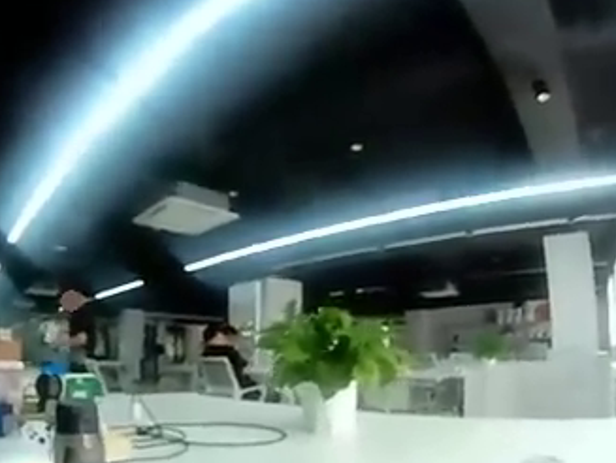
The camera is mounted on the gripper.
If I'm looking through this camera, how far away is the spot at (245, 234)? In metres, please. approx. 4.59 meters
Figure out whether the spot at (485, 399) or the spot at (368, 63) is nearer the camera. the spot at (485, 399)
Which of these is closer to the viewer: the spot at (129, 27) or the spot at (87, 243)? the spot at (129, 27)
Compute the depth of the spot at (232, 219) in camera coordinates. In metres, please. approx. 4.21 meters
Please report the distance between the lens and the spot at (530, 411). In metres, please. approx. 0.97 meters
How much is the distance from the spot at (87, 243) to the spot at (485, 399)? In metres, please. approx. 4.85 meters
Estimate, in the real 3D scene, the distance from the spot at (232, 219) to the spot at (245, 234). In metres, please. approx. 0.42 meters
